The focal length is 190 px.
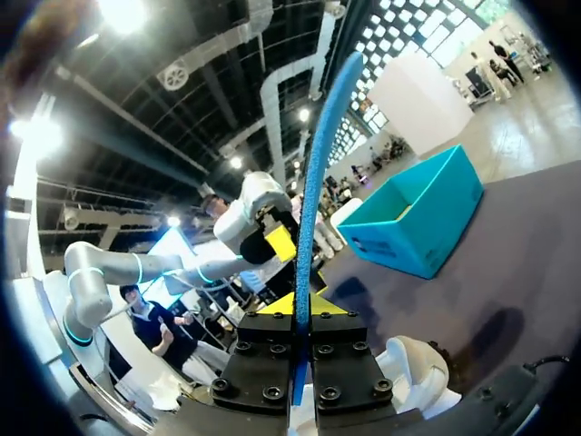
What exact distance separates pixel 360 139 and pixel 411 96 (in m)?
3.067

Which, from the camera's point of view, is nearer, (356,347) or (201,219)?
(356,347)

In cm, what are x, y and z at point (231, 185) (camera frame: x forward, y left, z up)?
(746.3, 301.2, 156.5)

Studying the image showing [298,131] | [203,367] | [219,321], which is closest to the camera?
[203,367]

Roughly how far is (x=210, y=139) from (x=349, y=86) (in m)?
6.329

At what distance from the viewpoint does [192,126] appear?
415.0 centimetres

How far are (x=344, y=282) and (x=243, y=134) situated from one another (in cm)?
648.9

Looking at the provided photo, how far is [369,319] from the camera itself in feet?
1.090

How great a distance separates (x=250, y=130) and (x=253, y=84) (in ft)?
5.816

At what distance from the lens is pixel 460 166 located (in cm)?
30.8

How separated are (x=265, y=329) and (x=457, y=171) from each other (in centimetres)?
45.3

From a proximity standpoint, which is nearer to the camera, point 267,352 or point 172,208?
point 267,352

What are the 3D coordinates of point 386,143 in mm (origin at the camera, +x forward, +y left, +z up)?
(6185, -3074, 2979)

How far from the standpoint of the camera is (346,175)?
7.158 meters

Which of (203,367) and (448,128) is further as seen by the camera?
(448,128)

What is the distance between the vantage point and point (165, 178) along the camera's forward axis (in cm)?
468.6

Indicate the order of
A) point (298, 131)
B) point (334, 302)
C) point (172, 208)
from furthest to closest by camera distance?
point (298, 131) → point (172, 208) → point (334, 302)

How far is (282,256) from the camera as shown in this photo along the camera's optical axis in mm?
208

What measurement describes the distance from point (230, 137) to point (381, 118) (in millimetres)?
5333

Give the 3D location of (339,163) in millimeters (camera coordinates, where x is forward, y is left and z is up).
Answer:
(7157, -1396, 2326)

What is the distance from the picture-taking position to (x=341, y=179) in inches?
282.92

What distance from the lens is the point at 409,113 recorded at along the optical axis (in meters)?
4.296

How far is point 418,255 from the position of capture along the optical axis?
0.288 m
